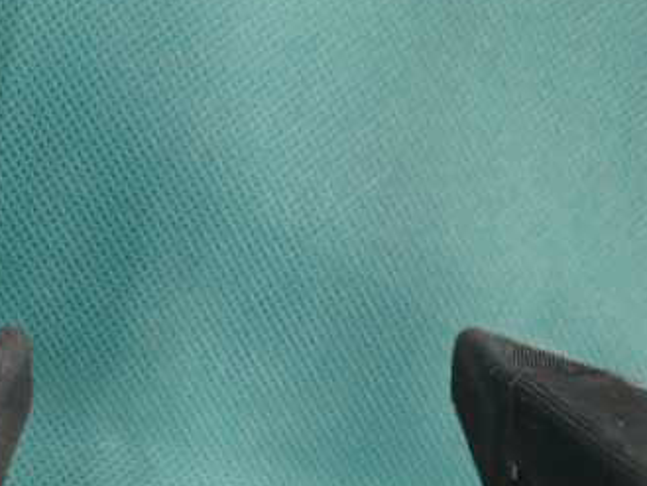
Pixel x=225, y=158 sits 20.4 centimetres from the camera.
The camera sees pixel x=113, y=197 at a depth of 20.0 centimetres.
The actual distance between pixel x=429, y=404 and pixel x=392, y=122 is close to 4.8 centimetres.
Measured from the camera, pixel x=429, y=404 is 21.4 centimetres away.
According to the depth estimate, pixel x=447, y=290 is 21.3 centimetres from the camera.
